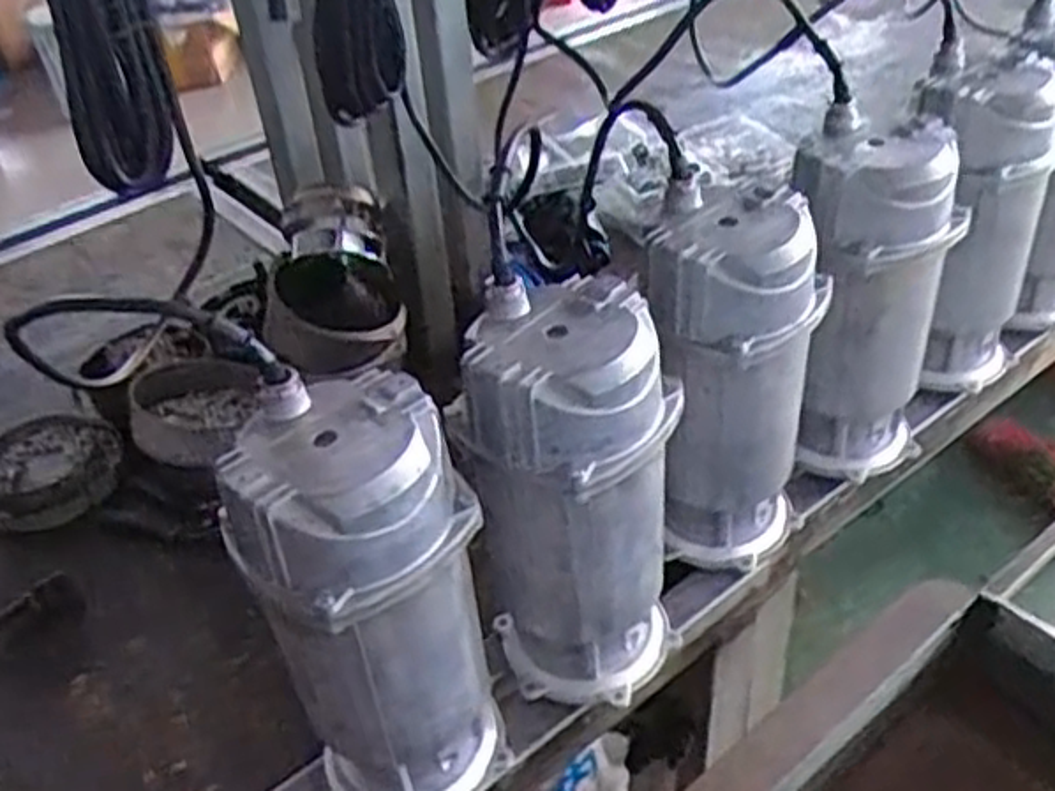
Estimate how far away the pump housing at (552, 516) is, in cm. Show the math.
Edges: (555, 284), (580, 705)
True span ≈ 28.9 cm
Apparent span = √((580 - 555)² + (705 - 284)²) = 422 px
Focal length ≈ 1030 px
Depth = focal length · true span / apparent span = 1030 · 28.9 / 422 = 70.5 cm
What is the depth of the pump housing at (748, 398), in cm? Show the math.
Edges: (730, 195), (755, 563)
True span ≈ 28.1 cm
Apparent span = √((755 - 730)² + (563 - 195)²) = 369 px
Depth = focal length · true span / apparent span = 1030 · 28.1 / 369 = 78.4 cm
